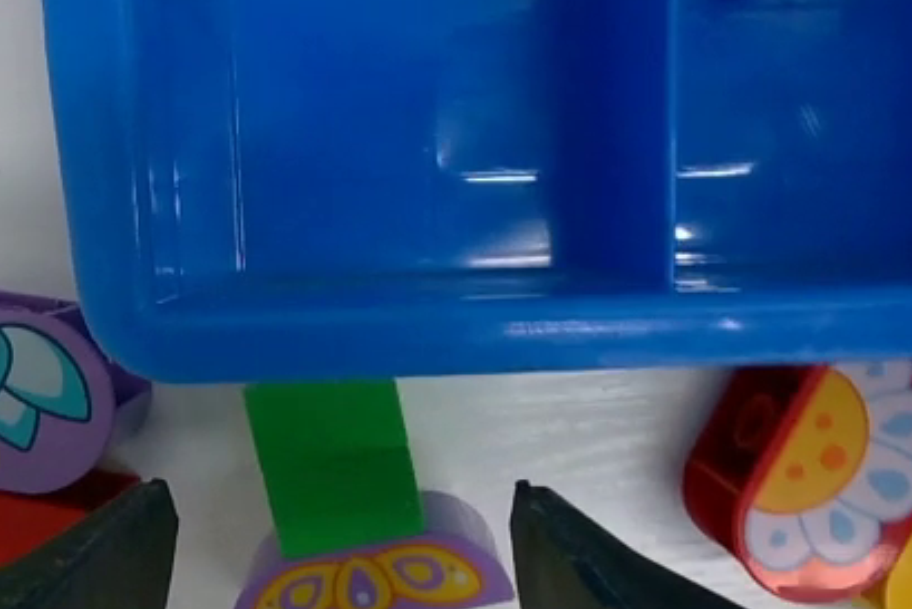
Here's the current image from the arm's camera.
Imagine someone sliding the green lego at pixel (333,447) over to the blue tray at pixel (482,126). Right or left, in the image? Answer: right
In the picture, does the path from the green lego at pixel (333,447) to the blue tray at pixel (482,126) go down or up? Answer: up
